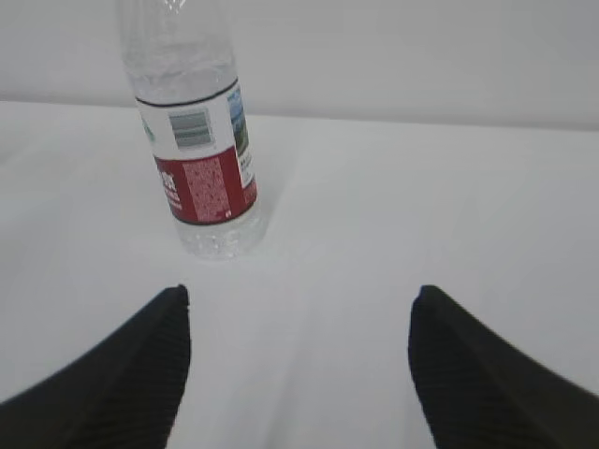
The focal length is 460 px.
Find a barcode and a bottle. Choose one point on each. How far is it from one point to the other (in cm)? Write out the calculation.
Barcode: at (190, 125), depth ≈ 26.4 cm
Bottle: at (175, 42), depth ≈ 24.7 cm
Difference in the image plane ≈ 4.2 cm
Depth difference = 26.4 − 24.7 = 1.7 cm
Distance = √(difference in the image plane² + depth difference²) = √(4.2² + 1.7²) = 4.5 cm
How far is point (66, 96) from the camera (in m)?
0.601
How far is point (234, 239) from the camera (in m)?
0.321
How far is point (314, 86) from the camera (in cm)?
49.8
